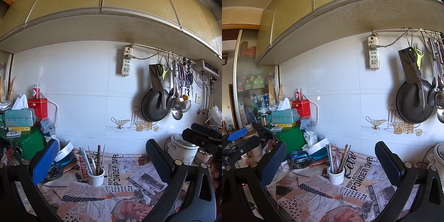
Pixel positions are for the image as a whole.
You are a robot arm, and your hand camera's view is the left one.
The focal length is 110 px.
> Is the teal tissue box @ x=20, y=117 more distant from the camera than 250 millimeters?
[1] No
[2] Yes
[2]
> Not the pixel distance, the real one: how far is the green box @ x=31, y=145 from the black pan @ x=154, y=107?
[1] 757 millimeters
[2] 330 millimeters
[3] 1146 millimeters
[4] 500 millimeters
[1]
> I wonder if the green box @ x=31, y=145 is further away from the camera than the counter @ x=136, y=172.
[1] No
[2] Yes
[1]
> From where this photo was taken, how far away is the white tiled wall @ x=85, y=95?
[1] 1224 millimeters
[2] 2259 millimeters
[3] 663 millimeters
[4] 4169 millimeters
[3]
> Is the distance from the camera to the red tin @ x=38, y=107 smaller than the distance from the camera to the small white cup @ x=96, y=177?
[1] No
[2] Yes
[1]
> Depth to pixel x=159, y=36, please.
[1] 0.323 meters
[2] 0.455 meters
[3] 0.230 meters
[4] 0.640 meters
[2]
